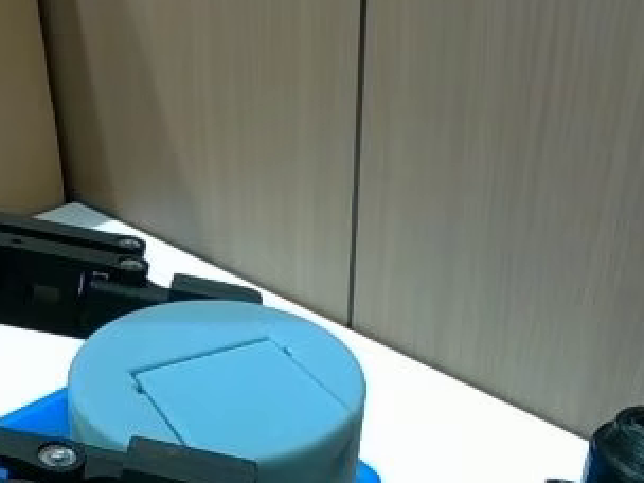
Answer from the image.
Distance of point column 549, row 369 from the lens in centimetres?
55.8 cm
Given point column 41, row 109 and point column 484, row 263, return the one closer to the camera.
Point column 484, row 263
What depth does the camera see point column 475, row 22 at in centimetres?
52.0 cm
Distance of point column 428, row 138 relative to point column 549, row 369 in centimetres?
16.8 cm
Depth reading at point column 441, row 147 in centimetres?
56.3 cm
Compute the depth of point column 428, row 138 in camera coordinates. (Unit: centimetres)
56.7 cm
camera to point column 479, row 98 distance pls
(Unit: centimetres)
53.4 cm
